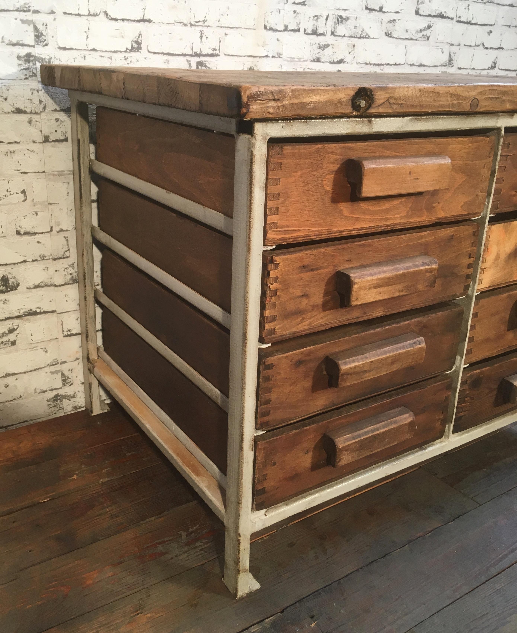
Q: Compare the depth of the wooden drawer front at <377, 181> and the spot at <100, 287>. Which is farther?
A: The spot at <100, 287>.
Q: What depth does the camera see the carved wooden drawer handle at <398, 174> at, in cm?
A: About 148cm.
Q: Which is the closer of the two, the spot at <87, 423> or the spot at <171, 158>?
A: The spot at <171, 158>.
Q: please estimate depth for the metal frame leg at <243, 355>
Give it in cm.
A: About 147cm.
